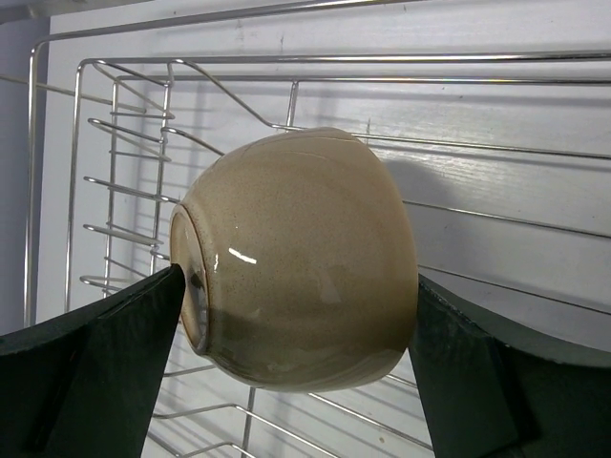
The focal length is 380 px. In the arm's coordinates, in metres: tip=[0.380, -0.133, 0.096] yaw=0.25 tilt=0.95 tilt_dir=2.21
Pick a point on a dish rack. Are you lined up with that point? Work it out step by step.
Dish rack: pixel (381, 57)
Where the gripper would land if lowered straight down: (289, 275)
Offset right in the image ≈ 0.012 m
Offset up in the image ≈ 0.115 m
Image right, in the arm's axes = (cos(yaw), sin(yaw)) = (cos(0.25), sin(0.25)) = (0.969, 0.247)
Image up, in the arm's axes = (-sin(yaw), cos(yaw)) = (-0.247, 0.969)
Move = offset right · image right + offset up · image up = 0.012 · (0.969, 0.247) + 0.115 · (-0.247, 0.969) = (-0.017, 0.114) m
Goal = tip + move = (0.380, -0.133) + (-0.017, 0.114) = (0.363, -0.019) m
Distance to move = √((-0.017)² + 0.114²) = 0.115 m
Lined up (within 0.02 m)? 0.115 ≥ 0.02, so no
